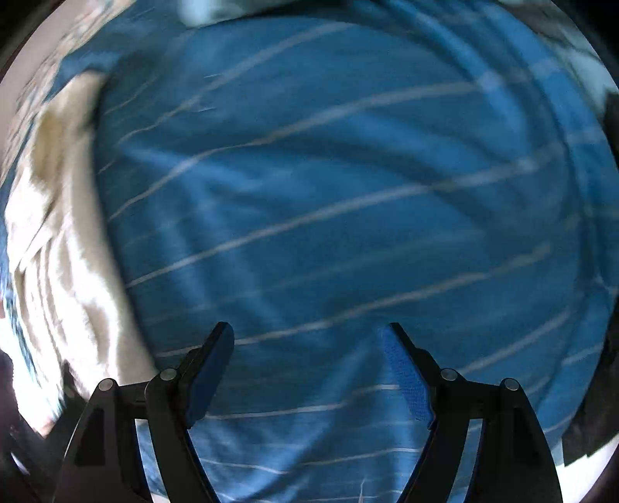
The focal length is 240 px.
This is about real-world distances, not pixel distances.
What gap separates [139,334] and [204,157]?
26.4 cm

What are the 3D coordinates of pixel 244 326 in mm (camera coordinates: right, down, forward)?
(-71, 69, 241)

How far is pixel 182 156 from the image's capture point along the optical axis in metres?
0.230

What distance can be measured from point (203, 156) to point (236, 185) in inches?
2.33

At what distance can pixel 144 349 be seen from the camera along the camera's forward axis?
271 mm

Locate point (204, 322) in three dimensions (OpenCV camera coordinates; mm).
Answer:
(-124, 70, 251)

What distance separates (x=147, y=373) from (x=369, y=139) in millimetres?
420

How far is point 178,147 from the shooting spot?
23.0 cm

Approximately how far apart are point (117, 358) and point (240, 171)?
13.11 inches

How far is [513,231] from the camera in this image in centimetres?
18.2

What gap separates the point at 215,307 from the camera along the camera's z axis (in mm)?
245

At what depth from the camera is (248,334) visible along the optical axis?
24.1 cm

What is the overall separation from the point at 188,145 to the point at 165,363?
291 millimetres

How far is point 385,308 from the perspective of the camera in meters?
0.217

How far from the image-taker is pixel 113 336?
0.256 metres

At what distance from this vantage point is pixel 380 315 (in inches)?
8.62

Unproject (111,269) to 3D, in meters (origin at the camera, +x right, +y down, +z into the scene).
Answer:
(-0.295, 0.012, 0.258)
